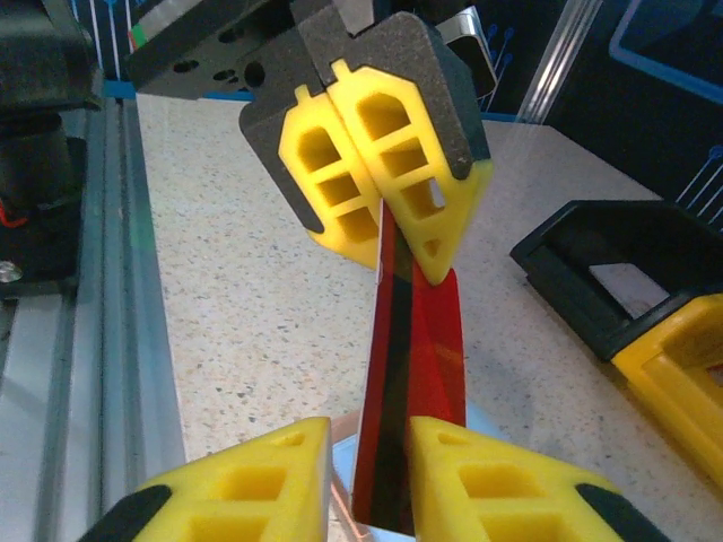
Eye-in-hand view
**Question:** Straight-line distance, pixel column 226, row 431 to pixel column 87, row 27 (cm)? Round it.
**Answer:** approx. 55 centimetres

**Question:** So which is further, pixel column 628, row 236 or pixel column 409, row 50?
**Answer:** pixel column 628, row 236

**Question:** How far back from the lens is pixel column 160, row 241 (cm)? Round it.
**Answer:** approx. 33 centimetres

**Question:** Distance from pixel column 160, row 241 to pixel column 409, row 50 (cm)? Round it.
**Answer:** approx. 29 centimetres

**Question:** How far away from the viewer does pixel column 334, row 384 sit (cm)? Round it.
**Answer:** approx. 27 centimetres

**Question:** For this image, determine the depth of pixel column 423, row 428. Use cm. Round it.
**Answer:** approx. 8 centimetres

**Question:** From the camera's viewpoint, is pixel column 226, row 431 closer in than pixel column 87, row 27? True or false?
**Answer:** true

